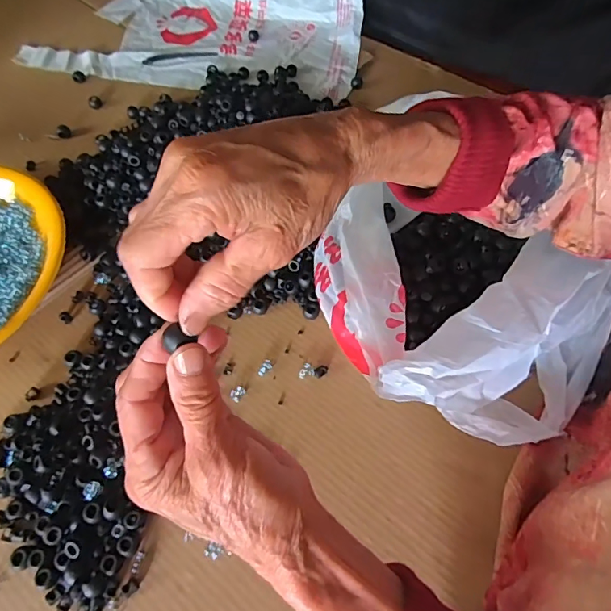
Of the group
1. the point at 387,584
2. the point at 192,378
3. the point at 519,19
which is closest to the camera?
the point at 192,378

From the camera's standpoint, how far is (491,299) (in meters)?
0.318

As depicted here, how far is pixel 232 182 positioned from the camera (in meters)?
0.164

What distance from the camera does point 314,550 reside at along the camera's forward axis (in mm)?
225

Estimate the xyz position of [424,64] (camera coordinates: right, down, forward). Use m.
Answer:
(0.167, -0.338, 0.625)

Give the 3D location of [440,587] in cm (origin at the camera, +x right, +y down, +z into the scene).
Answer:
(9.5, 19.9, 33.9)

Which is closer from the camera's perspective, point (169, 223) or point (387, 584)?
point (169, 223)

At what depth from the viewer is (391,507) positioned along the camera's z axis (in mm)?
363

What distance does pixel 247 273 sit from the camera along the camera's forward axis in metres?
0.188

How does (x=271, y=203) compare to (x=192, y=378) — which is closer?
(x=271, y=203)

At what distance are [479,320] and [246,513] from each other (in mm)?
190

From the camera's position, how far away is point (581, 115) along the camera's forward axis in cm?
26.8

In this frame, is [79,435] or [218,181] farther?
[79,435]

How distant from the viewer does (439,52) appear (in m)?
0.616

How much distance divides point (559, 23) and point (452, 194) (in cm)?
42.1

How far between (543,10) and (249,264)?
0.552m

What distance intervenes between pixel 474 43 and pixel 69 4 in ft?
2.001

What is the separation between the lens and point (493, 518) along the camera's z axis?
365 millimetres

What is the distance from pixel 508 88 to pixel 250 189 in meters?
0.557

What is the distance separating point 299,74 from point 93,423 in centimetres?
49.6

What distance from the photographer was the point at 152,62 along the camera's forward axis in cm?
59.9

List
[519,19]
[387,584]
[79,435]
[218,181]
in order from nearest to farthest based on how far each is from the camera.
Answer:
[218,181] < [387,584] < [79,435] < [519,19]

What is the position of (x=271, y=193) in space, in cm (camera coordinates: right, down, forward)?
(-1.3, -4.3, 17.2)
